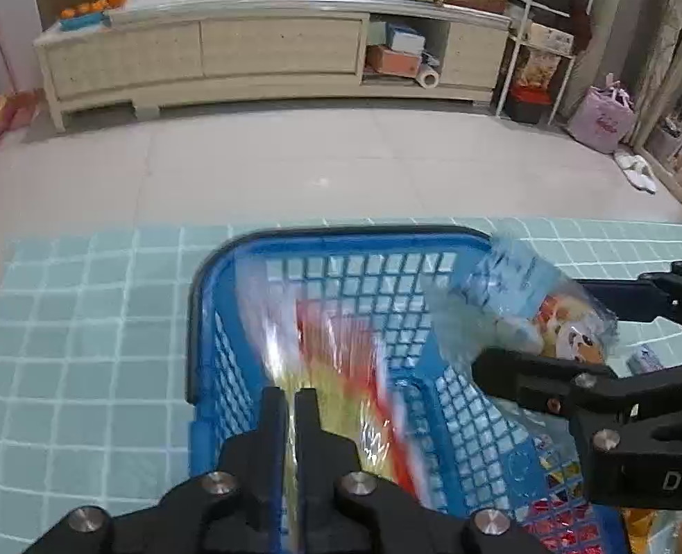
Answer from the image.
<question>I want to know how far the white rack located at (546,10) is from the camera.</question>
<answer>Approx. 125.1 cm.</answer>
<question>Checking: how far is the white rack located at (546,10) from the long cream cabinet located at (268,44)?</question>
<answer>Approx. 106.1 cm.</answer>
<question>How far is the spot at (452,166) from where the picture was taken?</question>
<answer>Approx. 131.0 cm.</answer>
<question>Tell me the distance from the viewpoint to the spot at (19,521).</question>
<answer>Approx. 19.0 cm.</answer>
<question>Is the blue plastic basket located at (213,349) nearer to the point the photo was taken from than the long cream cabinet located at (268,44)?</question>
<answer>Yes.</answer>
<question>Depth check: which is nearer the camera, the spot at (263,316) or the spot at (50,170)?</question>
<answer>The spot at (263,316).</answer>
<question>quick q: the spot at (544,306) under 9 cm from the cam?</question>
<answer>No.</answer>
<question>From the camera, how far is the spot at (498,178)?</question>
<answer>Approx. 131.3 cm.</answer>
